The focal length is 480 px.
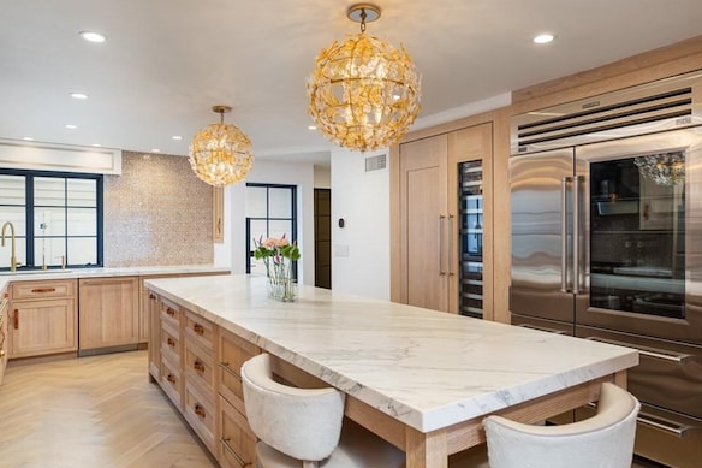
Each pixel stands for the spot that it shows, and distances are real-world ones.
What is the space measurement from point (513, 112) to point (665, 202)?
4.02 ft

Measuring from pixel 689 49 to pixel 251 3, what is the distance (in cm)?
224

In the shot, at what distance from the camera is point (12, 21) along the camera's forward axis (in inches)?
88.2

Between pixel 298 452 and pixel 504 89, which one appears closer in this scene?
pixel 298 452

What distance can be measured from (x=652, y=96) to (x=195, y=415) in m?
3.19

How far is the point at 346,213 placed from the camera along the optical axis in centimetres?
525

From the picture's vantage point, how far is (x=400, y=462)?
5.27ft

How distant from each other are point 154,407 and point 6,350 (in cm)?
172

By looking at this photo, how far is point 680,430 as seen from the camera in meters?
2.51

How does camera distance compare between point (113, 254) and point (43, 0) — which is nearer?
point (43, 0)

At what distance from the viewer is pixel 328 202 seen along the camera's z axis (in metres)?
7.54

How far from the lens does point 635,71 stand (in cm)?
275

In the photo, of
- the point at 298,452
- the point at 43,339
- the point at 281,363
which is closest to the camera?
the point at 298,452

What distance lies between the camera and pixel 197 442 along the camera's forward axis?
2974 mm

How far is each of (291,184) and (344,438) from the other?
16.8 feet

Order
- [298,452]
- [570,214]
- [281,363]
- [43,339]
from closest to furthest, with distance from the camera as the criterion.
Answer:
1. [298,452]
2. [281,363]
3. [570,214]
4. [43,339]

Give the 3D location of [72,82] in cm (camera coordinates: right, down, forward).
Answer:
(-181, -99, 313)

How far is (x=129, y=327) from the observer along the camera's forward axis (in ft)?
17.2

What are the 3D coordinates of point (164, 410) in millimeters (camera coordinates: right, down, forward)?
(-1369, 1295, 3507)

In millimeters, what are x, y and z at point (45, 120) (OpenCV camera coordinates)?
(-2657, -981, 4174)

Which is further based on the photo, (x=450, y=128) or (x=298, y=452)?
(x=450, y=128)

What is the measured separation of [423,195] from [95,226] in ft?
12.9

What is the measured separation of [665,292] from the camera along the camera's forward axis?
2637 millimetres
